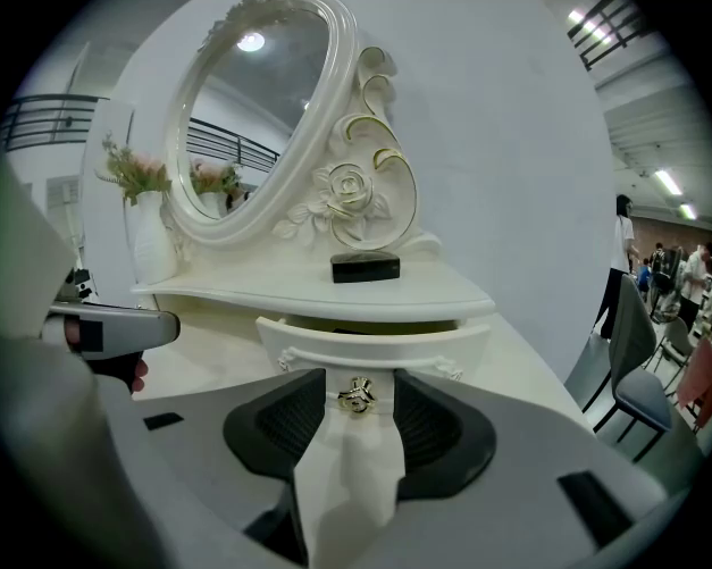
[INFO] range to the black compact case seen at (366, 266): 15.2 cm.
[INFO] the gold knob seen at (357, 395) depth value: 10.4 cm.
[INFO] camera-to-spot at (370, 159) distance: 19.0 cm.
[INFO] depth of the spot at (335, 132): 18.0 cm.
[INFO] the spot at (363, 315) camera distance: 10.9 cm.
